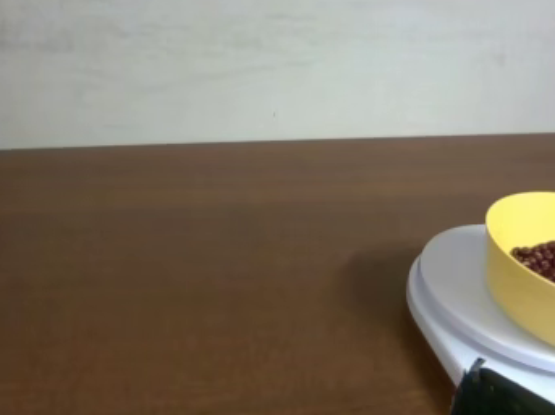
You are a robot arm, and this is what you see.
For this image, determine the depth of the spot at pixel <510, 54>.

0.644 metres

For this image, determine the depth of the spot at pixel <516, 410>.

0.085 metres

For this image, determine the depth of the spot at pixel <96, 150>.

0.585 metres

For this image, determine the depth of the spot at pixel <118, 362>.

0.318 metres

